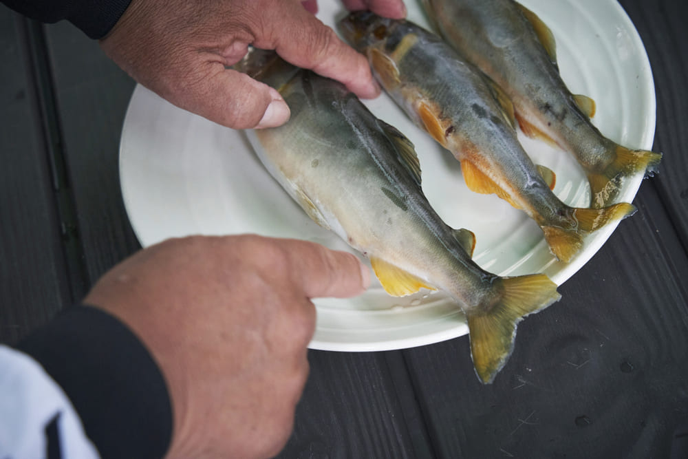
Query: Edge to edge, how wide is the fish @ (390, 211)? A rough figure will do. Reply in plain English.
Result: My estimate is 5 centimetres.
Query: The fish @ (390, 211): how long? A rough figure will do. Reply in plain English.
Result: Looks like 20 centimetres.
